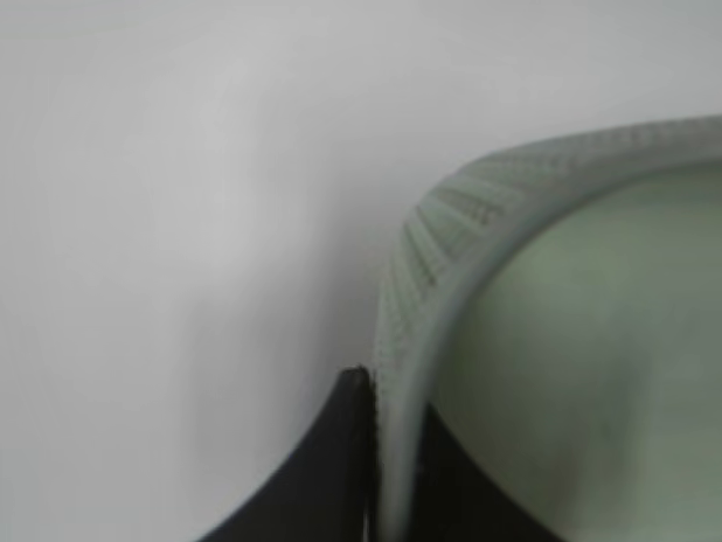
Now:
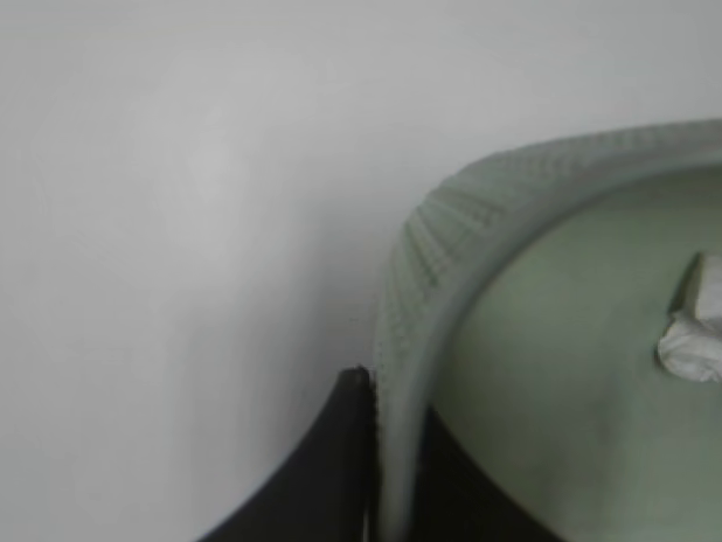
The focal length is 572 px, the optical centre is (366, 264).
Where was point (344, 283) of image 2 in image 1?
hidden
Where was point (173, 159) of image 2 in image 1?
[167, 275]
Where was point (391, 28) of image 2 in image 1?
[391, 145]
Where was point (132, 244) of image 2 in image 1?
[125, 359]
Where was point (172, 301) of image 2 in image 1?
[164, 416]
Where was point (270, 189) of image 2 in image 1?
[264, 305]
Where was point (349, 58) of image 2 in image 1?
[347, 175]
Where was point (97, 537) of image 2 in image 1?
out of view
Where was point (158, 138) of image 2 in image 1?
[152, 254]
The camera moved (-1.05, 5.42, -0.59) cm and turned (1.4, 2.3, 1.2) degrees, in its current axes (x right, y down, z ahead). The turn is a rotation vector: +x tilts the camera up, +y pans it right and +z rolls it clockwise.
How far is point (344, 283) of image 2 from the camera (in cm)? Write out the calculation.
Same point in image 1: hidden, so can't triangulate
Estimated depth ~ 24.0 cm
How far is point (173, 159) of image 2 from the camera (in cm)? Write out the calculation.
Same point in image 1: (167, 275)
Lens distortion: small
Corrected for the turn = (167, 275) rotated by (-1.4, -2.3, -1.2) degrees = (141, 294)
Parallax in y = 294 - 159 = 135 px
Pixels from centre = 294 - 264 = 30 px
Depth = (focal length * move down - pixels from centre * move ahead) / parallax = (572 * 5.42 - 30 * (-0.59)) / 135 = (3100.24 - (-17.7)) / 135 = 3117.94 / 135 = 23.1 cm
